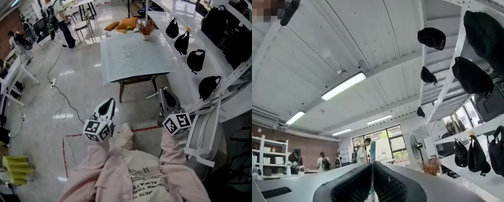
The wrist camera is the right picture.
Between the surface at 331,36 and the surface at 347,116, the more distant from the lens is the surface at 347,116.
Seen from the camera, the surface at 309,166 lies further off than the surface at 311,102 by about fifty-three centimetres.
For the surface at 357,128 versus the surface at 380,60, the deeper object is the surface at 357,128.
